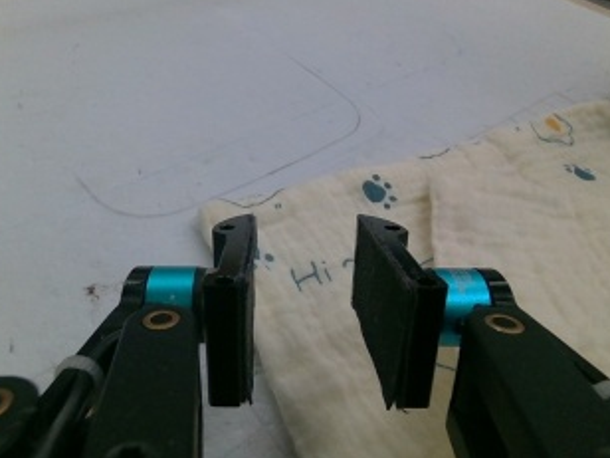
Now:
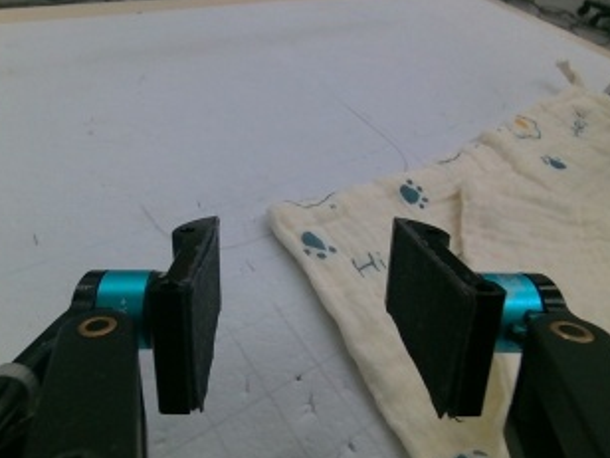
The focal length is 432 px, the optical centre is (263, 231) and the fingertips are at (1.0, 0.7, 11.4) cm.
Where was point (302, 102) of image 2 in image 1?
[249, 61]
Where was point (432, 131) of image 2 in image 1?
[387, 83]
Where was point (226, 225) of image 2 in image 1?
[169, 190]
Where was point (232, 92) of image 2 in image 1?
[174, 55]
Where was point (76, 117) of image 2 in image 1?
[3, 91]
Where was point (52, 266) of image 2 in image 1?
out of view
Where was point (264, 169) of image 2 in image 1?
[210, 131]
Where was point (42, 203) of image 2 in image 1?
out of view
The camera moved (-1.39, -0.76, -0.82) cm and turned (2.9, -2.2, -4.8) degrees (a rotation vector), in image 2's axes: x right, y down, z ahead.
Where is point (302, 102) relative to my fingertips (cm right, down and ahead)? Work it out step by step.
In image 1: (249, 61)
Lens distortion: small
Without the rotation = (249, 61) rotated by (-2.9, 2.2, 4.8) degrees = (279, 86)
Disparity in x = 279 - 302 = -23 px
Pixels from centre = 279 - 263 = 16 px
Depth = (focal length * move right - pixels from centre * move ahead) / disparity = (432 * (-1.39) - 16 * (-0.82)) / (-23) = (-600.48 - (-13.12)) / (-23) = -587.36 / (-23) = 25.5 cm
Right of the camera = (x - centre x) * depth / focal length = (302 - 263) * 25.5 / 432 = 2.3 cm
Down from the camera = (y - centre y) * depth / focal length = (102 - 231) * 25.5 / 432 = -7.6 cm
From the fingertips = (right, down, depth) - fingertips = (2.3, -7.6, 25.5) - (1.0, 0.7, 11.4) = (1.3, -8.3, 14.1) cm
Would the fingertips close on that exact spot? no
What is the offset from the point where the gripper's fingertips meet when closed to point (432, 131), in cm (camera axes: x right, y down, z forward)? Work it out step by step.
In image 1: (387, 83)
Lens distortion: small
Without the rotation = (387, 83) rotated by (-2.9, 2.2, 4.8) degrees = (414, 117)
Disparity in x = 414 - 432 = -18 px
Pixels from centre = 414 - 263 = 151 px
Depth = (focal length * move right - pixels from centre * move ahead) / disparity = (432 * (-1.39) - 151 * (-0.82)) / (-18) = (-600.48 - (-123.82)) / (-18) = -476.66 / (-18) = 26.5 cm
Right of the camera = (x - centre x) * depth / focal length = (432 - 263) * 26.5 / 432 = 10.4 cm
Down from the camera = (y - centre y) * depth / focal length = (131 - 231) * 26.5 / 432 = -6.1 cm
From the fingertips = (right, down, depth) - fingertips = (10.4, -6.1, 26.5) - (1.0, 0.7, 11.4) = (9.4, -6.8, 15.1) cm
Would the fingertips close on that exact spot? no
